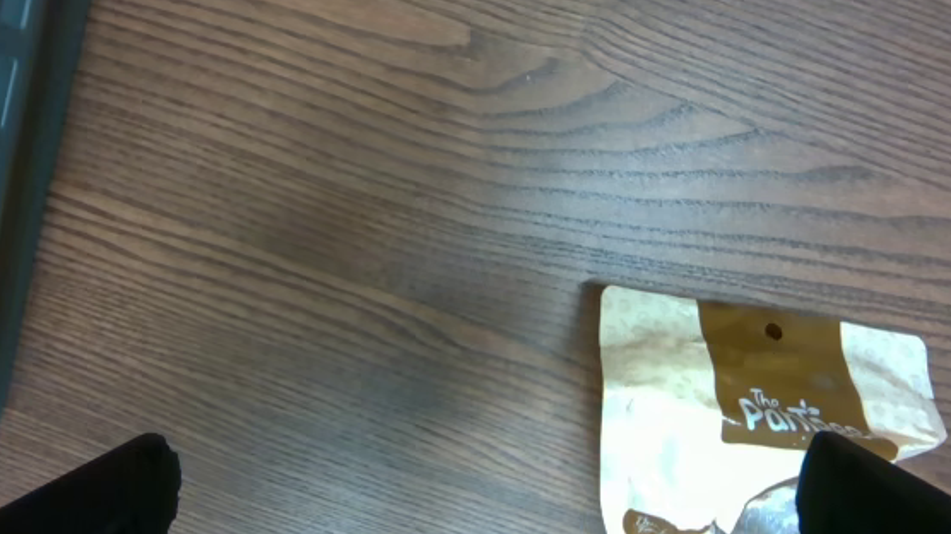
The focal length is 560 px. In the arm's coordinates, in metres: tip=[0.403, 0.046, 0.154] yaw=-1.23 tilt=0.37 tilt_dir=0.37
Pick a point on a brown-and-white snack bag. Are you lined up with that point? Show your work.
Brown-and-white snack bag: pixel (731, 377)
Going straight down, the gripper lands at: (474, 311)
Gap right in the picture ≈ 0.112 m
Gap up in the picture ≈ -0.024 m
Picture right, in the arm's axes = (cos(yaw), sin(yaw)) = (cos(-1.23), sin(-1.23)) = (0.334, -0.942)
Picture up, in the arm's axes = (-sin(yaw), cos(yaw)) = (0.942, 0.334)
Move = gap right × picture right + gap up × picture up = 0.112 × (0.334, -0.942) + (-0.024) × (0.942, 0.334) = (0.015, -0.114) m
Target = tip + move = (0.403, 0.046) + (0.015, -0.114) = (0.418, -0.068) m
Length of the move = √(0.015² + (-0.114)²) = 0.115 m
Lined up (within 0.02 m)? 0.115 ≥ 0.02, so no
